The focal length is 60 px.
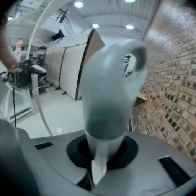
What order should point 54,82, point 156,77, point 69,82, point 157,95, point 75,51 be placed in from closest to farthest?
point 157,95, point 156,77, point 75,51, point 69,82, point 54,82

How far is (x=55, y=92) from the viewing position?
1.613 metres

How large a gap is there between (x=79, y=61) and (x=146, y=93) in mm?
1559

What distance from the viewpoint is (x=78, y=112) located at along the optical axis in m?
1.172

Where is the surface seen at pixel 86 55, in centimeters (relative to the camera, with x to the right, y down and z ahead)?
(-26.5, -92.6, 110.5)

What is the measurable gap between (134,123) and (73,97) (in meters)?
1.571

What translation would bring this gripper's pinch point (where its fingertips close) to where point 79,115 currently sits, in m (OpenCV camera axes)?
(-0.381, 0.292, 1.002)

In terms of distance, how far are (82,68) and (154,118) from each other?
1.549 metres

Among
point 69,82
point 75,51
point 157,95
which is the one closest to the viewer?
point 157,95

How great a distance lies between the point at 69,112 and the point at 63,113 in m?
0.123

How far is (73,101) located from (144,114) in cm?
156.7

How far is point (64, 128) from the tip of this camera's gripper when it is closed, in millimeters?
956

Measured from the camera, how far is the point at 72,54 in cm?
121.0

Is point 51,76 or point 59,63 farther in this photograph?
point 51,76

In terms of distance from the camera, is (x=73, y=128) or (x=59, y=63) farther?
(x=59, y=63)

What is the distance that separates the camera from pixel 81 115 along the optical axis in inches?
44.02

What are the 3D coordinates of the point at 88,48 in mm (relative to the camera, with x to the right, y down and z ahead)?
(-225, -1068, 1024)

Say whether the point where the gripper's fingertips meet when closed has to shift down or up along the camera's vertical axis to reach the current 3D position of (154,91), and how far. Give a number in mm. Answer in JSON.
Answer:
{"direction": "up", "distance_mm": 152}

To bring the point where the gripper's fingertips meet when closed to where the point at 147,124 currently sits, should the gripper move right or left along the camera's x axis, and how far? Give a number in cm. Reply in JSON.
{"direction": "right", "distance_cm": 63.4}

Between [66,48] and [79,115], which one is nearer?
[79,115]

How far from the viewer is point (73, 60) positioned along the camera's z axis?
4.084 feet

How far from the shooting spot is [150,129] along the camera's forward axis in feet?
1.561

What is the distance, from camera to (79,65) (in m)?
1.167

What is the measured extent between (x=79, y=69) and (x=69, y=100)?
0.821 m

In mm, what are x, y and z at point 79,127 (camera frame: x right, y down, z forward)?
(-301, 481, 877)

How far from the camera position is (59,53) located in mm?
1427

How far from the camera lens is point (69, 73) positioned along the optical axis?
55.42 inches
